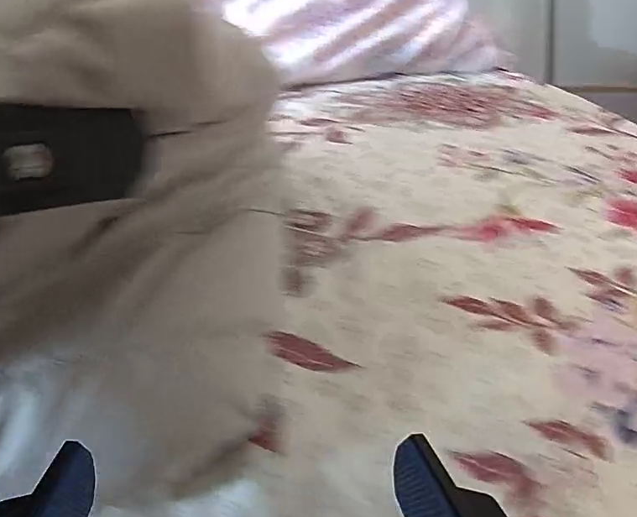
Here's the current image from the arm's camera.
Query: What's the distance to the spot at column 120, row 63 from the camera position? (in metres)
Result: 0.082 metres
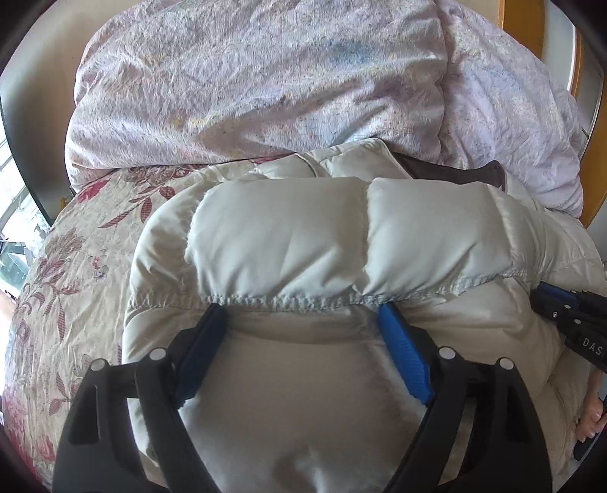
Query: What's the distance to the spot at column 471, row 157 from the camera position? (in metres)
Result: 0.260 metres
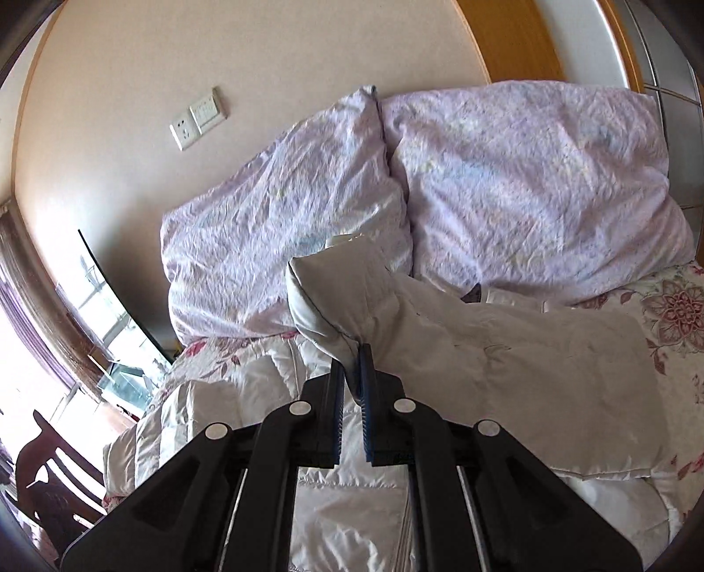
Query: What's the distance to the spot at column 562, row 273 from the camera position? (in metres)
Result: 0.292 metres
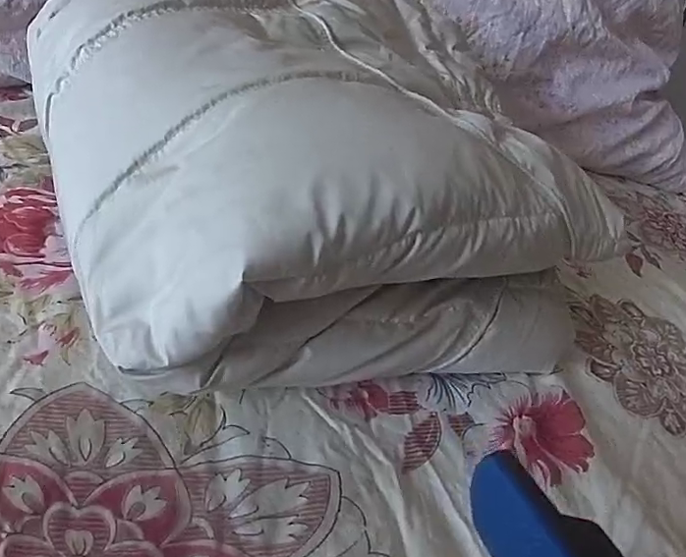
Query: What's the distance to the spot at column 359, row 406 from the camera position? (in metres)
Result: 0.266 metres
